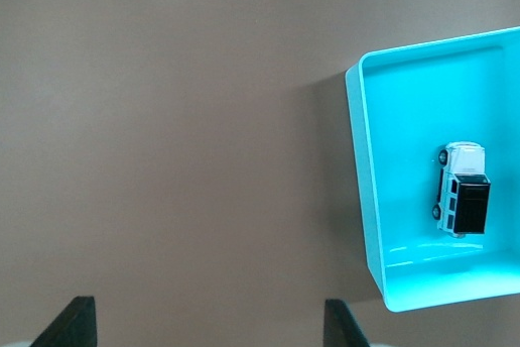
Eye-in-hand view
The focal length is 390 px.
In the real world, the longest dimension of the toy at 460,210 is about 13.3 cm.
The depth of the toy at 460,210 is 51.8 cm.
